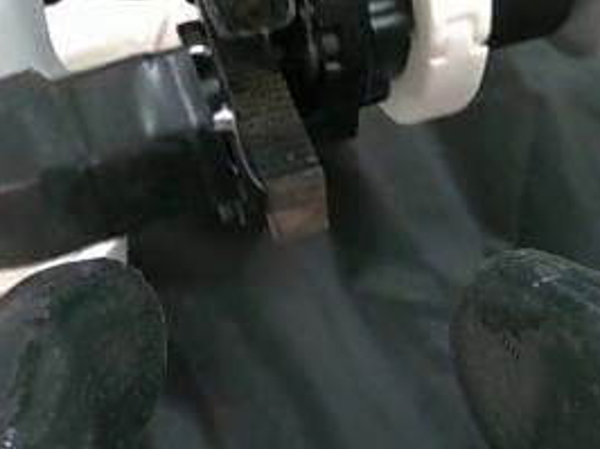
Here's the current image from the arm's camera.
> In the actual world, the spot at pixel column 461, row 46 is how far from the spot at pixel column 589, row 418, in cm?
About 7.9 cm.
> Between the spot at pixel column 93, row 289 and the spot at pixel column 337, row 346, which is further from where the shot was taken?
The spot at pixel column 337, row 346.
> Tell me the distance from the camera to the spot at pixel column 409, row 208. (Unit: cm)
About 24.9 cm.
> What is the distance between the camera and the spot at pixel column 461, row 46, in cm?
About 13.9 cm.
> How far is the spot at pixel column 589, row 418 from where the picture was taken, in cm?
About 7.2 cm.
